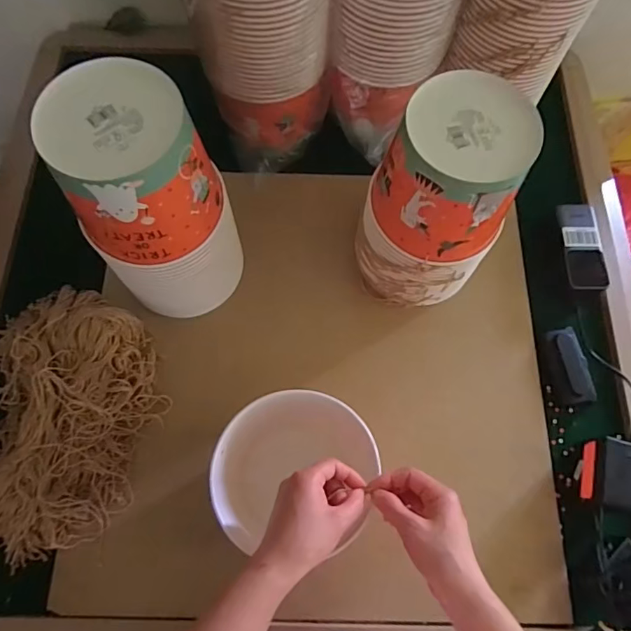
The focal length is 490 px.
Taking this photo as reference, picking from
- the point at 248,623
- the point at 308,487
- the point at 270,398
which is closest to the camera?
the point at 248,623

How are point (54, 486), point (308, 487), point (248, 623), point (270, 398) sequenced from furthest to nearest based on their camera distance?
point (54, 486), point (270, 398), point (308, 487), point (248, 623)

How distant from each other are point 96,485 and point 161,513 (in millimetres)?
87

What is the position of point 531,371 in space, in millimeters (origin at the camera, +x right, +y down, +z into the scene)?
(282, 73, 642)

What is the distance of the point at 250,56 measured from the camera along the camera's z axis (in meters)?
0.574

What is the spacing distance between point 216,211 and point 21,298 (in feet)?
1.199

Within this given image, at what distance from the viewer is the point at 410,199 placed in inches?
19.64

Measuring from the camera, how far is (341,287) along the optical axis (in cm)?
83.6

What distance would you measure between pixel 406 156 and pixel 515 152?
0.335 feet

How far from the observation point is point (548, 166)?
75.0 centimetres

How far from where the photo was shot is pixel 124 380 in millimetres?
611

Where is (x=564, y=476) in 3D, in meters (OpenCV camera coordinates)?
(0.313, 0.202, 0.616)

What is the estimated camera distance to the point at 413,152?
18.05 inches

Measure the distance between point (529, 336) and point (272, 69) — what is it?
0.470m

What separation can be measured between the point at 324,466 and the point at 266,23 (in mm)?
468

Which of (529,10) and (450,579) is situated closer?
(450,579)

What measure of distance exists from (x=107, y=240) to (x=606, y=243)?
2.189 feet

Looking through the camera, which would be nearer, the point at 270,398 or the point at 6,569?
the point at 270,398

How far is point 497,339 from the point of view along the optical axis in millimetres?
648

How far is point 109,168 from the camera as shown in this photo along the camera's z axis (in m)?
0.408

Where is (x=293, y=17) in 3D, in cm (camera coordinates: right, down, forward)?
(-2.4, -32.4, 53.7)

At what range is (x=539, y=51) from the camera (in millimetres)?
617

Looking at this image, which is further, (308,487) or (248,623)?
(308,487)
